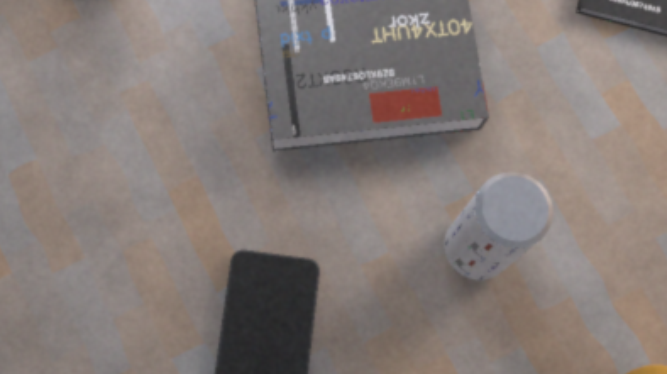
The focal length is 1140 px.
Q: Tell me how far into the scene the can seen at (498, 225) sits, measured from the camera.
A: About 77.6 centimeters.
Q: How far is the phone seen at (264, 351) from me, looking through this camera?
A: About 86.9 centimeters.
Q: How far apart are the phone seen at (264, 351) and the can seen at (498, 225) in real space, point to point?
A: About 21.1 centimeters.
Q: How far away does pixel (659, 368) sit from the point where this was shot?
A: About 84.7 centimeters.
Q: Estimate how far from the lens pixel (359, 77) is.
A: About 90.3 centimeters.
